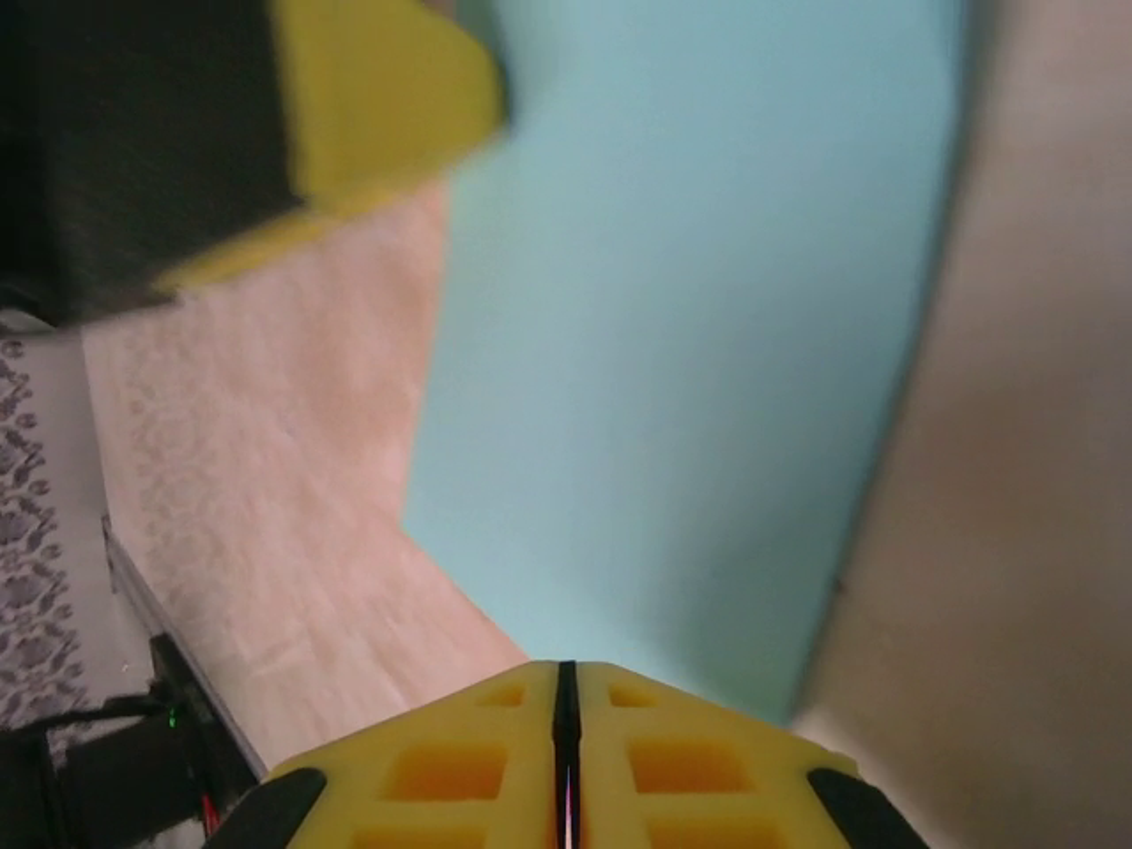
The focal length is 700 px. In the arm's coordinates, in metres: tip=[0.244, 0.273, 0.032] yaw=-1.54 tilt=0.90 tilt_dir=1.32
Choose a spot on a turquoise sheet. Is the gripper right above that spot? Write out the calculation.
Turquoise sheet: at (694, 234)
Spot straight below the gripper: (688, 636)
Gap right in the picture ≈ -0.001 m
Gap up in the picture ≈ 0.061 m
Picture right, in the arm's axes = (cos(yaw), sin(yaw)) = (cos(-1.54), sin(-1.54)) = (0.031, -1.000)
Picture up, in the arm's axes = (-sin(yaw), cos(yaw)) = (1.000, 0.031)
Move = gap right × picture right + gap up × picture up = -0.001 × (0.031, -1.000) + 0.061 × (1.000, 0.031) = (0.061, 0.003) m
New position = tip + move = (0.244, 0.273) + (0.061, 0.003) = (0.305, 0.276) m
Distance to move = √(0.061² + 0.003²) = 0.061 m
Lined up (within 0.02 m)? 0.061 ≥ 0.02, so no
